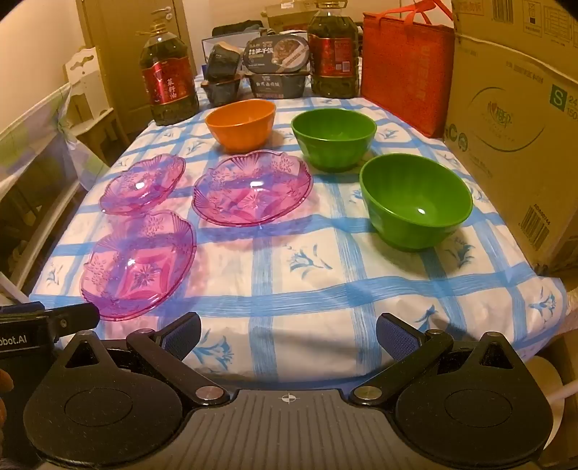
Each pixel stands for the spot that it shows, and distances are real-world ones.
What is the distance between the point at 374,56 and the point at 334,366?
75.2 cm

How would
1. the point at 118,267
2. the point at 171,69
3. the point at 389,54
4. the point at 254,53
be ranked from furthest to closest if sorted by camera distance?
the point at 254,53, the point at 171,69, the point at 389,54, the point at 118,267

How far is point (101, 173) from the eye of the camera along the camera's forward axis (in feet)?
2.95

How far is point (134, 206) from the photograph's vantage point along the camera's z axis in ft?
1.45

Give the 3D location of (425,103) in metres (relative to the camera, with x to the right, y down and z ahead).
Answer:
(0.317, -0.336, 0.495)

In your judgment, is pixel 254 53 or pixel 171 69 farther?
pixel 254 53

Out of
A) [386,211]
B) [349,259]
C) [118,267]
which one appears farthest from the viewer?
[118,267]

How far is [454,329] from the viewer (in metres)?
0.24

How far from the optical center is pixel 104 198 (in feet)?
1.38

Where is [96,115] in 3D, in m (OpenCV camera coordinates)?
(-1.239, -0.874, 1.270)

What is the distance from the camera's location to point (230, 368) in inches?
10.41

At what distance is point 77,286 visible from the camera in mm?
329

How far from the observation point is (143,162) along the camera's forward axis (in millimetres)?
488

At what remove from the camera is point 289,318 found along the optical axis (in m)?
0.28

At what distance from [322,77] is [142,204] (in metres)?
0.62

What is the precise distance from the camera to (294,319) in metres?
0.28

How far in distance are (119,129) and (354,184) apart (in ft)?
6.21

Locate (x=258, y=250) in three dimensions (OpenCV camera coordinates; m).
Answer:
(-0.037, 0.000, 0.347)

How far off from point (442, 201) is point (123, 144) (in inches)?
81.67

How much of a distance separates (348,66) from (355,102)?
0.396 ft

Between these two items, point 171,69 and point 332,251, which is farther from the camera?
point 171,69

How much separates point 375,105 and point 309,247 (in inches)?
23.19
